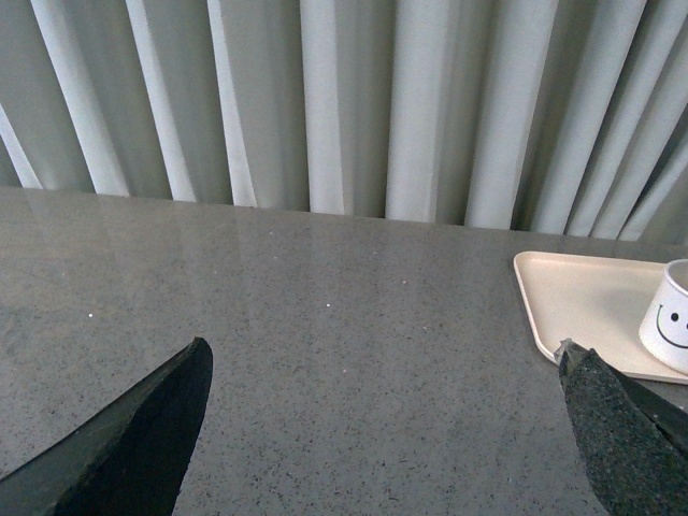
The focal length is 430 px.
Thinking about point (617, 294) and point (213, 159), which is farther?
point (213, 159)

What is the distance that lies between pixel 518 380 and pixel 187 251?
0.461m

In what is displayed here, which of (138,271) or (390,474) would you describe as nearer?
(390,474)

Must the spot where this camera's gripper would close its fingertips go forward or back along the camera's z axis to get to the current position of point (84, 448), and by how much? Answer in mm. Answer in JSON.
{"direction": "back", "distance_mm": 37}

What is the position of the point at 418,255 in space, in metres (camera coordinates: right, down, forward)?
(0.108, -0.013, 0.614)

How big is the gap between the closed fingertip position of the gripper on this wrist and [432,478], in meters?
0.269

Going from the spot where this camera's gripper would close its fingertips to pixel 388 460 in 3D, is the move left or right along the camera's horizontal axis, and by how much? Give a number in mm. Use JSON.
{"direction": "right", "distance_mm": 27}

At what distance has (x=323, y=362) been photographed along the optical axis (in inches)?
16.69

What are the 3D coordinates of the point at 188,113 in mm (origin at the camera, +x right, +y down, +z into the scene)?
(-244, -239, 675)

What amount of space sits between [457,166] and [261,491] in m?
0.536

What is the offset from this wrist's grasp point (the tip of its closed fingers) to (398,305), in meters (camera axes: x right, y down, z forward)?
(0.056, 0.027, 0.405)

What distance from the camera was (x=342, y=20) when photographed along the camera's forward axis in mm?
548

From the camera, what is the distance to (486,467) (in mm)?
331

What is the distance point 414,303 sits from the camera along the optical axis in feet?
1.678

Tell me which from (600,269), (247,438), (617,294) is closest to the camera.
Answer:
(247,438)

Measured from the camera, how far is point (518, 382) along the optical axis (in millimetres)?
406

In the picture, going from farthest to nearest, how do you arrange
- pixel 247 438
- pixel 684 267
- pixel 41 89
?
pixel 41 89
pixel 684 267
pixel 247 438

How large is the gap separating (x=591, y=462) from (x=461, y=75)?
1.964 feet

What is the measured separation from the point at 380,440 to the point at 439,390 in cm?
8.0

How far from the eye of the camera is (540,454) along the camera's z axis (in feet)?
1.120

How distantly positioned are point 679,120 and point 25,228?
0.959 m

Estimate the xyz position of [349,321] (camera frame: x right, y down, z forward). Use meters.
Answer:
(0.008, 0.064, 0.479)

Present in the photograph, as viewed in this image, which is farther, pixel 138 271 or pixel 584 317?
pixel 138 271

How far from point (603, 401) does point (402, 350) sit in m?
0.364

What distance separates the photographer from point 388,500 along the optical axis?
30.8cm

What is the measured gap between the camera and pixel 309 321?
478mm

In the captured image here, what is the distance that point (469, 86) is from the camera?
60.1cm
